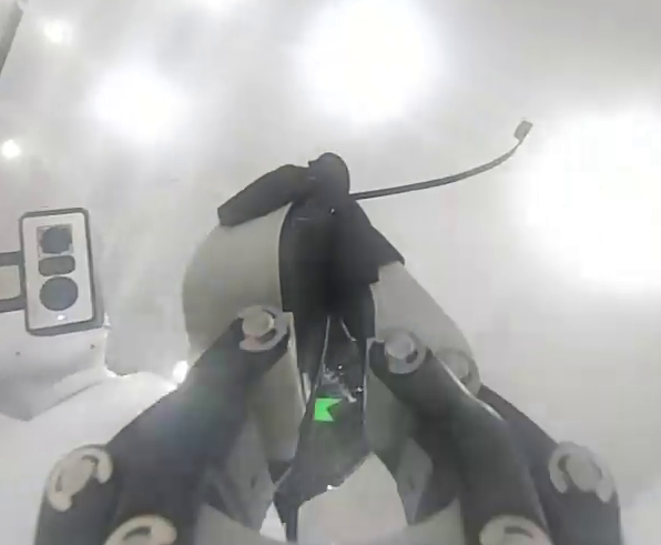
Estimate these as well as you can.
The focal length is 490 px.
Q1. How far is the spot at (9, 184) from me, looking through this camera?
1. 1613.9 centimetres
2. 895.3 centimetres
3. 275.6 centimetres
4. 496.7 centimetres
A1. 4. 496.7 centimetres

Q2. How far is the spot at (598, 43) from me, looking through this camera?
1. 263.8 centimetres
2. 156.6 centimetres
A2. 1. 263.8 centimetres

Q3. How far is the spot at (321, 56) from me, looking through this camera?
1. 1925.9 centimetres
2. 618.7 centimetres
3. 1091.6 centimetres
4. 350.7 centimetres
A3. 4. 350.7 centimetres

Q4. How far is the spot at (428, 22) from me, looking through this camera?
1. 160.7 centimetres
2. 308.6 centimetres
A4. 2. 308.6 centimetres

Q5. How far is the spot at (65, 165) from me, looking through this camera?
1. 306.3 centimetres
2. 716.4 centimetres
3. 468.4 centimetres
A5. 3. 468.4 centimetres

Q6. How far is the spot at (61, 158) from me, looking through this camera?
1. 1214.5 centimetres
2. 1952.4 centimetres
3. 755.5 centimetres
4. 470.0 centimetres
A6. 4. 470.0 centimetres

